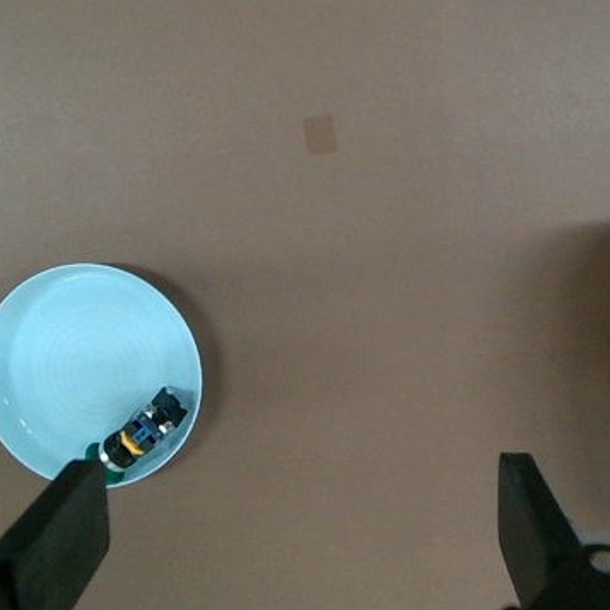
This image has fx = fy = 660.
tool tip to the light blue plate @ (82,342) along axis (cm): 37.2
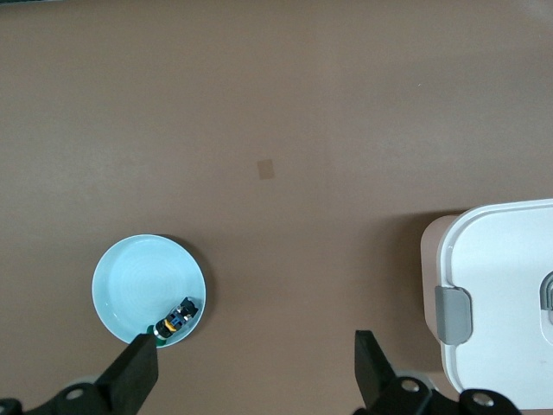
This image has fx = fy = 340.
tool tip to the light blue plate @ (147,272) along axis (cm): 37.1
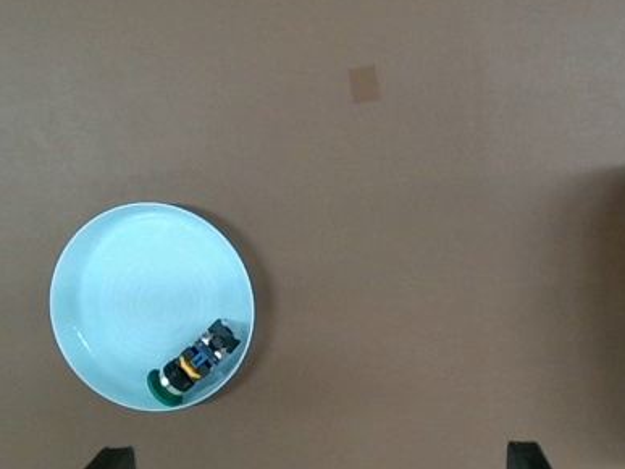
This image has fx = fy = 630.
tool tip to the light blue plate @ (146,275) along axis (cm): 39.2
